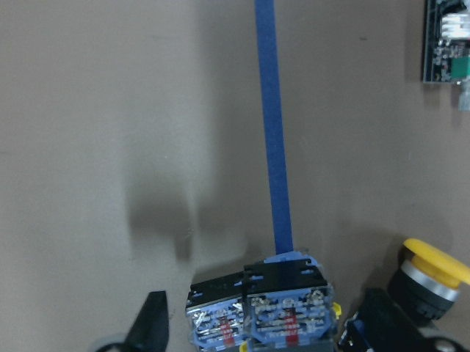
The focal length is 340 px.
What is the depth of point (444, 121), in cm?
18.9
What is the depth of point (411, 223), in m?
0.195
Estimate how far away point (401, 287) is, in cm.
17.7
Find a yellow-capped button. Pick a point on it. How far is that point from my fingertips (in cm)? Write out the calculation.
Where the fingertips would meet: at (263, 299), depth ≈ 16.0 cm
Yellow-capped button: at (449, 271), depth ≈ 16.5 cm
Ahead = object depth - fingertip depth = 16.5 - 16.0 = 0.5 cm
Right of the fingertips ≈ 9.1 cm
Down from the fingertips ≈ -1.2 cm
Distance = sqrt(ahead^2 + right^2 + down^2) = sqrt(0.5^2 + 9.1^2 + (-1.2)^2) = 9.2 cm
